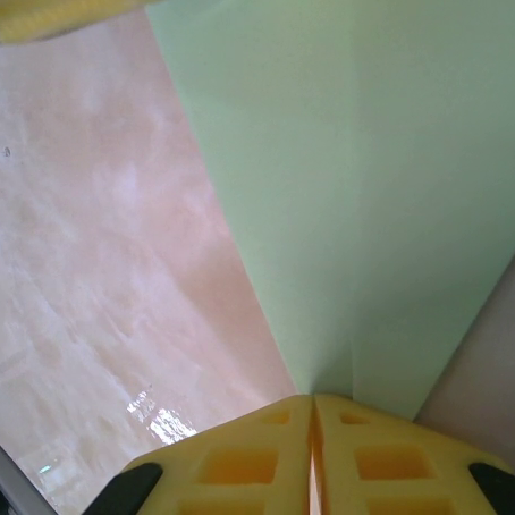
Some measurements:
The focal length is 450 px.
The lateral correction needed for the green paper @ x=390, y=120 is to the right.
